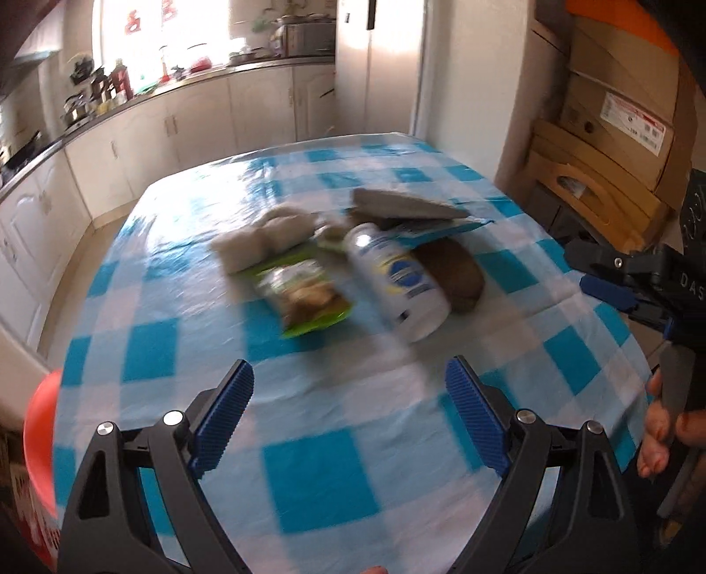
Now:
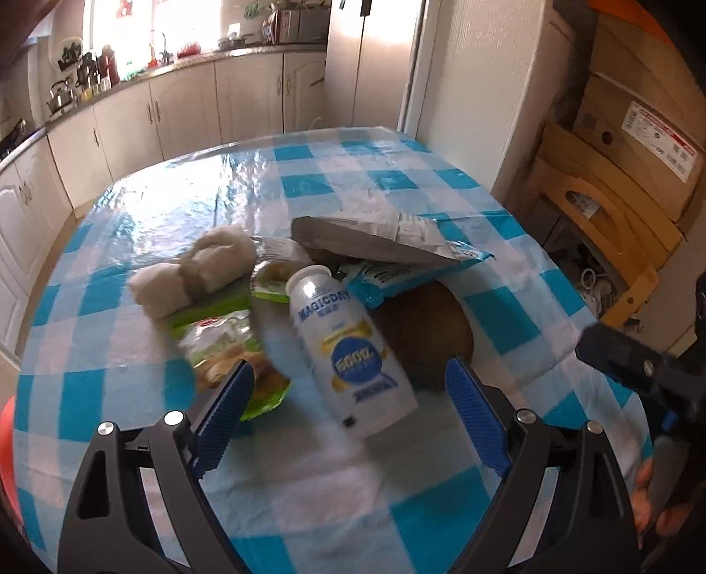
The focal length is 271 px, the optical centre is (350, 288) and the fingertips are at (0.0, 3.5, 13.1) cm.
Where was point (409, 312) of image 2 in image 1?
[435, 259]
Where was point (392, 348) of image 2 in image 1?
[428, 271]
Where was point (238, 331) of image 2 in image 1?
[311, 271]
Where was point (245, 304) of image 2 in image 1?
[310, 257]
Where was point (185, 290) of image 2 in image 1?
[260, 249]
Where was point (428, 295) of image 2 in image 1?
[448, 248]
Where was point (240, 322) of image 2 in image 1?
[310, 266]
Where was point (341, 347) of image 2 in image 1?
[393, 266]
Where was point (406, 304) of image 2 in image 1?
[433, 254]
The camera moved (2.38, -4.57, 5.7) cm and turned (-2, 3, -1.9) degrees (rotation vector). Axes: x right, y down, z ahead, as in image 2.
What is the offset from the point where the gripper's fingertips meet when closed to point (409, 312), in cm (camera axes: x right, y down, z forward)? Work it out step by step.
Match in image 1: (435, 259)
Lens distortion: small
With the camera's turn undone = (435, 259) rotated by (2, -3, 1.9) degrees = (421, 252)
Shift in y = 252 - 312 = -60 px
Pixels from centre = 252 - 288 = -36 px
Depth = (focal length × move down - pixels from centre × move ahead) / shift = (271 × (-4.57) - (-36) × 5.7) / (-60) = (-1238.47 - (-205.2)) / (-60) = -1033.27 / (-60) = 17.2 cm
Right of the camera = (x - centre x) × depth / focal length = (409 - 350) × 17.2 / 271 = 3.7 cm
Down from the camera = (y - centre y) × depth / focal length = (312 - 288) × 17.2 / 271 = 1.5 cm
From the fingertips = (right, down, depth) - fingertips = (3.7, 1.5, 17.2) - (0.0, 3.5, 13.1) = (3.7, -2.0, 4.1) cm
Between the fingers? no
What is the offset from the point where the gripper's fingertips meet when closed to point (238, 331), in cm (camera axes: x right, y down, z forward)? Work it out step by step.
Match in image 1: (311, 271)
Lens distortion: small
With the camera's turn undone = (311, 271) rotated by (2, -3, 1.9) degrees = (297, 260)
Shift in y = 260 - 331 = -71 px
Pixels from centre = 260 - 288 = -28 px
Depth = (focal length × move down - pixels from centre × move ahead) / shift = (271 × (-4.57) - (-28) × 5.7) / (-71) = (-1238.47 - (-159.6)) / (-71) = -1078.87 / (-71) = 15.2 cm
Right of the camera ≈ -6.7 cm
Down from the camera ≈ 2.6 cm
From the fingertips = (right, down, depth) - fingertips = (-6.7, 2.6, 15.2) - (0.0, 3.5, 13.1) = (-6.7, -0.9, 2.1) cm
Between the fingers? no
